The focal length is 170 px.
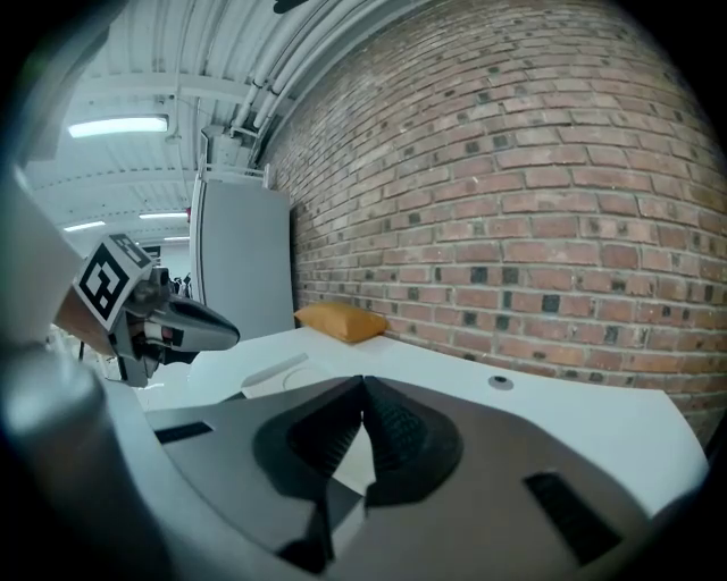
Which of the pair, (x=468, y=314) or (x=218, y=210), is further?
(x=218, y=210)

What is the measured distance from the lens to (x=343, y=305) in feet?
2.060

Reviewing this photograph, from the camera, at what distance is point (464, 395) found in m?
0.289

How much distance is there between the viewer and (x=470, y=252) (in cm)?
40.1

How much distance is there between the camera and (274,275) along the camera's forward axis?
929mm

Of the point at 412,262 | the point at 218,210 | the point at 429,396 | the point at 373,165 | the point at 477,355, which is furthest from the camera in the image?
the point at 218,210

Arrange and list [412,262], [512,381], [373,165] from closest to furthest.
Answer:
[512,381] < [412,262] < [373,165]

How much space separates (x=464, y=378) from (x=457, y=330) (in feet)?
0.465

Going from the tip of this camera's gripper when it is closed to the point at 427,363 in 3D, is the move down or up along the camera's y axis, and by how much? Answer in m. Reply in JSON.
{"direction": "down", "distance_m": 0.142}

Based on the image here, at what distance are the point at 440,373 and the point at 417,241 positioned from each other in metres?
0.378

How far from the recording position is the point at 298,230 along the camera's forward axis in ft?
3.412

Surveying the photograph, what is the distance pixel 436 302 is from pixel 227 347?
19.31 inches

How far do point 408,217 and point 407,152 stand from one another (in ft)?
0.767

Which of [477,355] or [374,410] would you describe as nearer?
[374,410]

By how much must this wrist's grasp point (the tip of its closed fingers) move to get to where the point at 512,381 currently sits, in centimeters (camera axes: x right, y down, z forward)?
(34.0, 15.4, 18.5)

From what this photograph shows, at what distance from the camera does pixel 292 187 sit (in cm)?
106.7

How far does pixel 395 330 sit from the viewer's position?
1.951 ft

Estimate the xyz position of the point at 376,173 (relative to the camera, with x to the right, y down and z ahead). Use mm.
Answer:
(39, -447, 572)

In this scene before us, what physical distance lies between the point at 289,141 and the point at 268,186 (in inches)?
17.30

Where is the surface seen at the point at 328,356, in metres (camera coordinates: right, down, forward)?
(-0.111, 0.196, 0.484)

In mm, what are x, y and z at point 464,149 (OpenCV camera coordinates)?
(272, -397, 358)

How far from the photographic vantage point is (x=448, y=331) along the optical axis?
0.466 metres

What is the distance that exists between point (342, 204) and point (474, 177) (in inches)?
21.30

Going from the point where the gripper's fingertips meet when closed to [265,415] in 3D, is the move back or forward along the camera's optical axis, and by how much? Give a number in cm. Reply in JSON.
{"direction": "back", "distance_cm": 5.4}

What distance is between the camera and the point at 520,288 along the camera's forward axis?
1.071 ft

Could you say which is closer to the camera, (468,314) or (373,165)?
(468,314)

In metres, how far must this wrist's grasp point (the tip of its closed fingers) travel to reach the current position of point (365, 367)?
0.353
